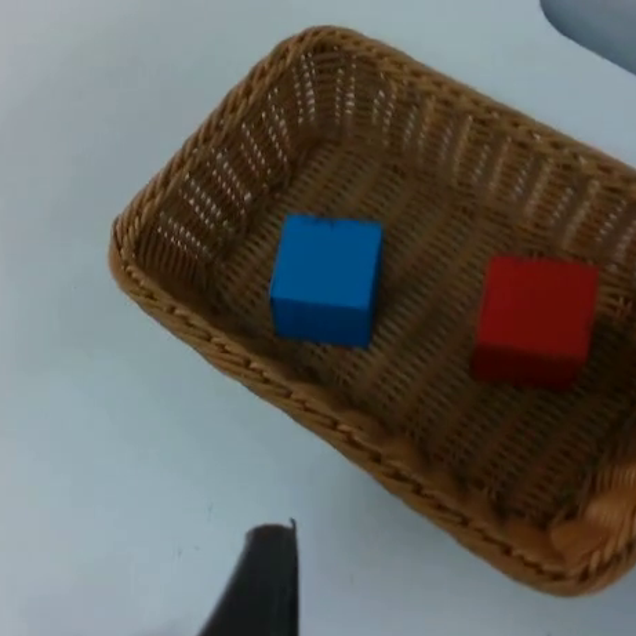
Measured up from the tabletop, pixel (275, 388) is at 6 centimeters.
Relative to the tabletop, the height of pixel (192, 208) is 4 centimeters.
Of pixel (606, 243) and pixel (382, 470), pixel (382, 470) is higher.
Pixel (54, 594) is 0 centimeters above the tabletop.
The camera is 43 centimeters above the tabletop.
